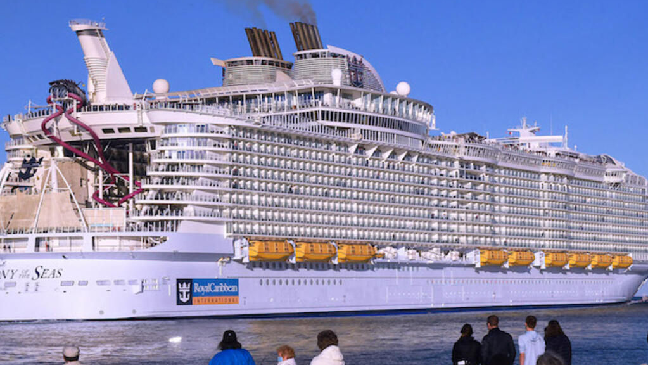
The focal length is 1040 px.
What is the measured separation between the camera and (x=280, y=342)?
48.9m

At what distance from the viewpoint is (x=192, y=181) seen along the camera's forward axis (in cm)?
7205

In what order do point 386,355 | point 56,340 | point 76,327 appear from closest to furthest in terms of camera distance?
point 386,355, point 56,340, point 76,327

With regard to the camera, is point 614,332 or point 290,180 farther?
point 290,180

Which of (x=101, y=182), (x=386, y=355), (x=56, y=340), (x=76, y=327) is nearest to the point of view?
(x=386, y=355)

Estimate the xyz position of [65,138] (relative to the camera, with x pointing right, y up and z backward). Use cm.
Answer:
(-1785, 304, -7245)

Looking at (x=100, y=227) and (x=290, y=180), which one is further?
(x=290, y=180)

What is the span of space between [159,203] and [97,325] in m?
10.9

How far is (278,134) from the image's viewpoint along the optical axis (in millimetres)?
79146

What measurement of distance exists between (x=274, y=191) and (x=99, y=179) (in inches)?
519

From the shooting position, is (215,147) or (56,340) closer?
(56,340)

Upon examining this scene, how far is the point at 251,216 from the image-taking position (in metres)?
74.6

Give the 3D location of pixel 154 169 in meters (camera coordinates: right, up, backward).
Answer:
(-11.69, 0.89, -72.36)

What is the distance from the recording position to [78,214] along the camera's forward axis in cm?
6719

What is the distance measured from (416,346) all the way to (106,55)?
129 ft

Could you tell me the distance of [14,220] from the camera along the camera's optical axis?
67699 millimetres

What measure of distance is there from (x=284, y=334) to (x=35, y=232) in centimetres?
1993

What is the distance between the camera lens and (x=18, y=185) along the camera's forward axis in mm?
72319

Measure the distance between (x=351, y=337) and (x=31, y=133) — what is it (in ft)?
103

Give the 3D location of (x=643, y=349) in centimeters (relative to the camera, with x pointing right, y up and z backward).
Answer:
(1472, -768, -4763)

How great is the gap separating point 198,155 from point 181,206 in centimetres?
396

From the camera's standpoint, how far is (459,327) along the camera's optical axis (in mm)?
63658

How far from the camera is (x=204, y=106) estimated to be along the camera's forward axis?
244 feet
